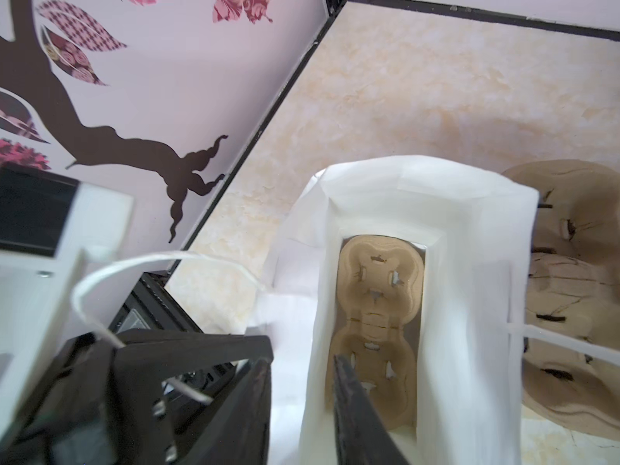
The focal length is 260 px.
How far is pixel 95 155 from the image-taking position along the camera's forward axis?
37.9 cm

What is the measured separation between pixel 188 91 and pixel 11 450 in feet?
1.597

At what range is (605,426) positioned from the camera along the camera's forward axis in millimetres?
208

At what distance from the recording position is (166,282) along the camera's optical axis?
0.530m

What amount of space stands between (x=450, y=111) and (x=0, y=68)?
600mm

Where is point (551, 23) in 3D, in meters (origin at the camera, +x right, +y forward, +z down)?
(0.396, 0.430, -0.320)

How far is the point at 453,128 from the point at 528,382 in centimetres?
33.9

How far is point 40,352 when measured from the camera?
95 mm

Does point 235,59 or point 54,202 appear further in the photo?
point 235,59

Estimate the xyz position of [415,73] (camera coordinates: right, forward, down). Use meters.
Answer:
(0.190, 0.472, -0.272)

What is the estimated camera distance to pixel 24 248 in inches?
3.59

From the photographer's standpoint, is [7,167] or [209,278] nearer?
[7,167]

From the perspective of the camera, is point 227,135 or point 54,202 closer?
point 54,202

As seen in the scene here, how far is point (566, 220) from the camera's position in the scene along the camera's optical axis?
0.276 m

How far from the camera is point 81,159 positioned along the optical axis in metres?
0.366

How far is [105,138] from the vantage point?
1.243ft

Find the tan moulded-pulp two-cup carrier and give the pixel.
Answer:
(377, 290)

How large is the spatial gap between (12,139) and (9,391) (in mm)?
372
